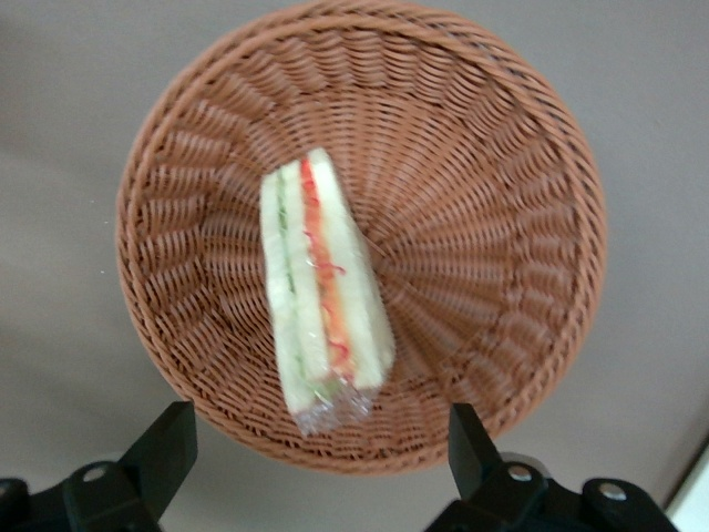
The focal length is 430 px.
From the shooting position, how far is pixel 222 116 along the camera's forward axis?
26.0 centimetres

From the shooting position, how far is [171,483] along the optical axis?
0.128m

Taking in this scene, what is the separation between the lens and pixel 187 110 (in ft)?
0.798

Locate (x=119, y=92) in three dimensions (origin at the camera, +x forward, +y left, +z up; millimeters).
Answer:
(289, 161, 121)

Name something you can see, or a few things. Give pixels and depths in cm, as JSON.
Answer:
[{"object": "sandwich", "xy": [321, 299], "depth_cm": 21.5}]

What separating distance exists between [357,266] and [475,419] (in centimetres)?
11.0

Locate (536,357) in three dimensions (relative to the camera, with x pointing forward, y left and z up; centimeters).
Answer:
(27.3, -11.4, -5.5)

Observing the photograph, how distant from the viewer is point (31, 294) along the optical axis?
0.331 metres

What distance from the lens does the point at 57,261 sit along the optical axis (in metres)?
0.323

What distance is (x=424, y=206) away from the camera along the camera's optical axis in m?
0.284

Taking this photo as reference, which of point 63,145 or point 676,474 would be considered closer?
point 63,145

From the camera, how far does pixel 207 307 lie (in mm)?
312

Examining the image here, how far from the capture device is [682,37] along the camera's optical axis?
0.877 ft

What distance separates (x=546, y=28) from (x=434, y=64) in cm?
9.1

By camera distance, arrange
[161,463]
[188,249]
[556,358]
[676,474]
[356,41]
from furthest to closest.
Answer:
[676,474], [188,249], [556,358], [356,41], [161,463]

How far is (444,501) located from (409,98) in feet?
1.066

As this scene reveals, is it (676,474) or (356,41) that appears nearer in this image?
(356,41)

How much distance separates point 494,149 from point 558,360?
5.44 inches
